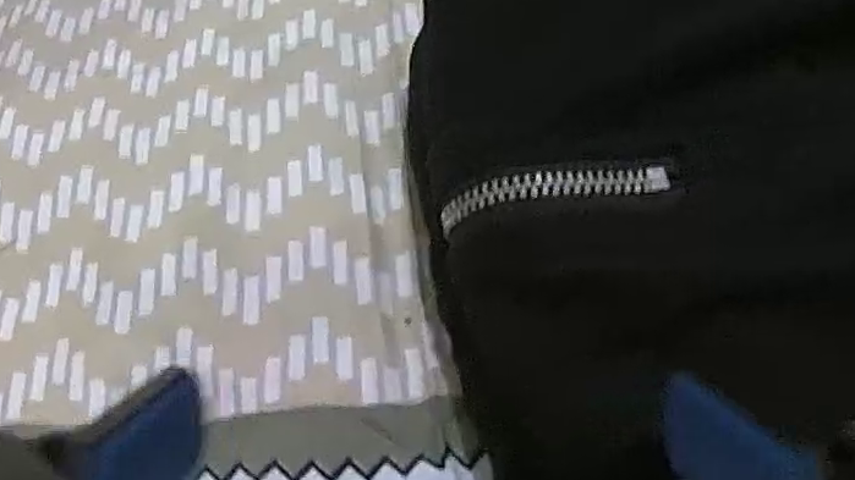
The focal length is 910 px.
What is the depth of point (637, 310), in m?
0.19
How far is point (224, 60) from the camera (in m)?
0.34
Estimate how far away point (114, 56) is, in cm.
34.3
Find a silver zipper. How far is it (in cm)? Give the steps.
Position in the image: (577, 182)
Opposite edges: (440, 212), (669, 165)
Apparent span = sqrt((669 - 440)^2 + (212 - 165)^2) = 234 px
Physical span ≈ 5.7 cm
Depth = focal length * physical span / apparent span = 910 * 5.7 / 234 = 22.2 cm
